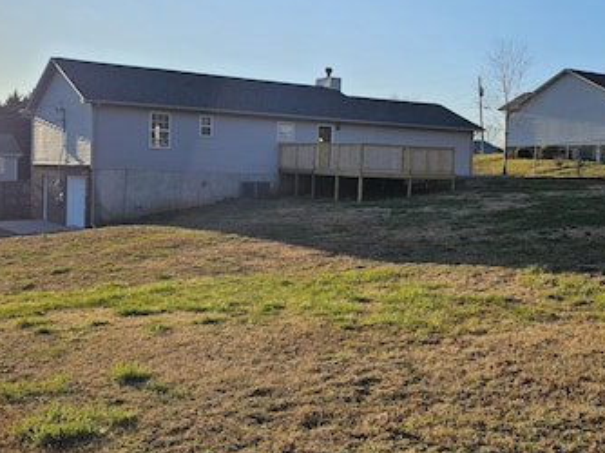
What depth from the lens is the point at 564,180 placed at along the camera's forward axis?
2566 centimetres

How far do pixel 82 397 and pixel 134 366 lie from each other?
29.6 inches

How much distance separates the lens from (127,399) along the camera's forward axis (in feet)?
18.2

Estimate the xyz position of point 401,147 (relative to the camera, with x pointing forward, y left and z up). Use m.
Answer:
(23.43, -3.21, 2.55)

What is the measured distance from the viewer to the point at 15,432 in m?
5.01

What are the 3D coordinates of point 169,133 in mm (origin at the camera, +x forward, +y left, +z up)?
(25801, 4642, 3280)

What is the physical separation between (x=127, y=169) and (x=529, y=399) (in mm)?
21625

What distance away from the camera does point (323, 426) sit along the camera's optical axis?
4.72 m

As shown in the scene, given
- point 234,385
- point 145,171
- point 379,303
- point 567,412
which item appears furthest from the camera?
point 145,171

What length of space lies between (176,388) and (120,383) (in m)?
0.55

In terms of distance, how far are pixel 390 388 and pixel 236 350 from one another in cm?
190

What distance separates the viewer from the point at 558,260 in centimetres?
1069

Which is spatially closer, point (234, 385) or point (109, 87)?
point (234, 385)

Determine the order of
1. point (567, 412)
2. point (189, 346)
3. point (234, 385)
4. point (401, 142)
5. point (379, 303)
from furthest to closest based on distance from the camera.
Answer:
1. point (401, 142)
2. point (379, 303)
3. point (189, 346)
4. point (234, 385)
5. point (567, 412)

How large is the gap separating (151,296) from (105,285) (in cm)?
194

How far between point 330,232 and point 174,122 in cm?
1123

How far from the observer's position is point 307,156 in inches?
1038

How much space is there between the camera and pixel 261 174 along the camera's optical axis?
90.6ft

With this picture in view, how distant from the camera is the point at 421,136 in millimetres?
31123

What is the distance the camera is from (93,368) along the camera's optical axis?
653 centimetres

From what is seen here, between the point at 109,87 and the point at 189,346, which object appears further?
the point at 109,87

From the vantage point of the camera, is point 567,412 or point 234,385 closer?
point 567,412

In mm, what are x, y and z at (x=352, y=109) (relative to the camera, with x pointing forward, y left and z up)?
(30148, -2087, 4860)
